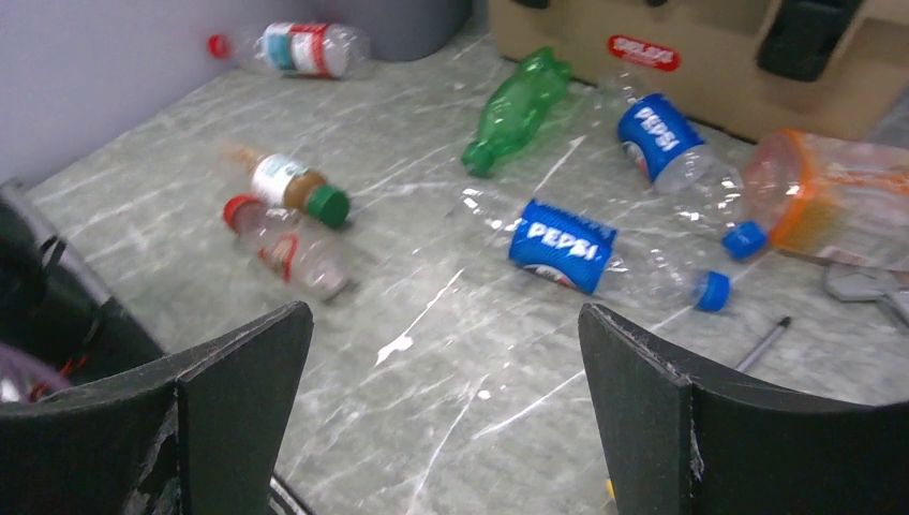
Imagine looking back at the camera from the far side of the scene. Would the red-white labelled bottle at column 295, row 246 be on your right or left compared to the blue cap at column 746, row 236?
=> Right.
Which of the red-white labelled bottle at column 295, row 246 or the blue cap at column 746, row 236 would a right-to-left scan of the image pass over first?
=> The blue cap.
